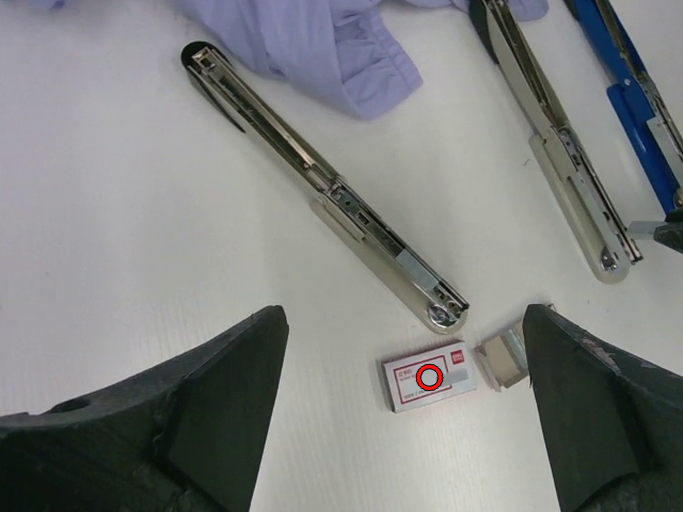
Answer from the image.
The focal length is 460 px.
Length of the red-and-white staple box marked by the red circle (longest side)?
I'd put the red-and-white staple box marked by the red circle at 7.2 cm.

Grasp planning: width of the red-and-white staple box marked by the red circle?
3.9 cm wide.

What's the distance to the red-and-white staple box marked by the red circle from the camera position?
Roughly 35.1 cm from the viewpoint.

